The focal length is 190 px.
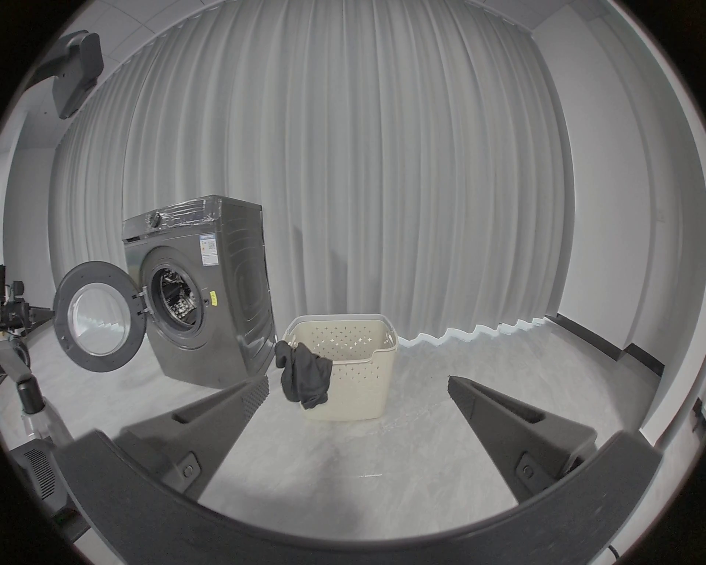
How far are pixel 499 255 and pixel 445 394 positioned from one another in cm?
88.9

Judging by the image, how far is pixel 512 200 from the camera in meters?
0.913

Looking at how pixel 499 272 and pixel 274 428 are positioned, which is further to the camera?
pixel 499 272

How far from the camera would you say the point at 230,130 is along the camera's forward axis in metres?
0.816

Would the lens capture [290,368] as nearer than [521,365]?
Yes

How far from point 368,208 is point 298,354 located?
75.7 cm

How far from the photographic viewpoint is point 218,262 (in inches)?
22.44

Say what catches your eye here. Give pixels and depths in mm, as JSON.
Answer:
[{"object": "basket", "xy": [361, 383], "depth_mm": 582}]

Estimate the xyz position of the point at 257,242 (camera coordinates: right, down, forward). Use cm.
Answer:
(-47.4, -19.8, 87.3)

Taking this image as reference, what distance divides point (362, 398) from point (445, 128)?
1.350 m

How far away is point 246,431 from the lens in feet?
1.823

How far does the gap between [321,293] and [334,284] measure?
93 millimetres

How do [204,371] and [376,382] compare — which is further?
[204,371]

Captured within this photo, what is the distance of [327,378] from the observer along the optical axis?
0.526m

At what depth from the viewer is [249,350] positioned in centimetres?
74.6

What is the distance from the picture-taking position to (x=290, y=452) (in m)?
0.502

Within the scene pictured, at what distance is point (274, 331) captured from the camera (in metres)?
1.068

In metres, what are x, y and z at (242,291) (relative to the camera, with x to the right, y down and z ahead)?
(-0.460, 0.036, 0.718)
